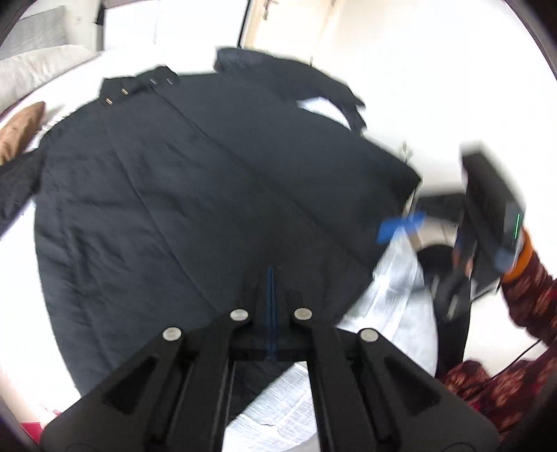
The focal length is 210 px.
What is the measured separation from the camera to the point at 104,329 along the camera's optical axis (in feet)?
0.379

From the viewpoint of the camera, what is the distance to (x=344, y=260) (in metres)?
0.223

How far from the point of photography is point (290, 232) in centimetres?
22.4

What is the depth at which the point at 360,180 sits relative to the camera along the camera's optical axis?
1.001 feet

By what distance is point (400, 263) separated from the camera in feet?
0.774

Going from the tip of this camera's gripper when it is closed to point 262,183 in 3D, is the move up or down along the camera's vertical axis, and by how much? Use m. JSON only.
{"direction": "up", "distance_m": 0.081}

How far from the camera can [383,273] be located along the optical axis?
22.1 centimetres

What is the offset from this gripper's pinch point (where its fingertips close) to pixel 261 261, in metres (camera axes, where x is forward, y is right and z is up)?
(0.065, -0.008, -0.002)

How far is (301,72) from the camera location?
21.38 inches

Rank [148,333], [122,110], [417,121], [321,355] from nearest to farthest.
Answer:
[321,355]
[148,333]
[122,110]
[417,121]

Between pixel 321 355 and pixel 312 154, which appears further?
pixel 312 154

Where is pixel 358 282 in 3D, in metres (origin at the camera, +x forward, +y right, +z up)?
(0.210, 0.095, -0.066)

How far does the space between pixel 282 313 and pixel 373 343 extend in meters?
0.039

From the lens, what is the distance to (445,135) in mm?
824

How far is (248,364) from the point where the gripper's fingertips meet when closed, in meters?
0.084

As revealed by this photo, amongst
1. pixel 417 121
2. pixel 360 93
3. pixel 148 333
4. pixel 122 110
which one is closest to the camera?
pixel 148 333

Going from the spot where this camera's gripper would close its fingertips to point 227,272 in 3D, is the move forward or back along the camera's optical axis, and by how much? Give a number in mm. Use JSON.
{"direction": "forward", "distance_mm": 49}

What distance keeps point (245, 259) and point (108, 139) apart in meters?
0.289

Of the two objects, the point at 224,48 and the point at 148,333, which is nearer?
the point at 148,333

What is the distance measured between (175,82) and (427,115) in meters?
1.325

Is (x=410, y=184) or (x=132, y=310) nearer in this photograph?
(x=132, y=310)

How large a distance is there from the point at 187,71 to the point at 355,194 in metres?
0.682

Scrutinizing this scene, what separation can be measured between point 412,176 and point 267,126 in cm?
28.8

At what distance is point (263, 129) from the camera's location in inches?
13.26

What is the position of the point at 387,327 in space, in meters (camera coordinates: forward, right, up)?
(0.180, 0.122, -0.111)

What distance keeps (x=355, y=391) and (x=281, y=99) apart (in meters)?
0.532

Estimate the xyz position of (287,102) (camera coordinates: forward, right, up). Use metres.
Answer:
(0.426, 0.037, 0.264)
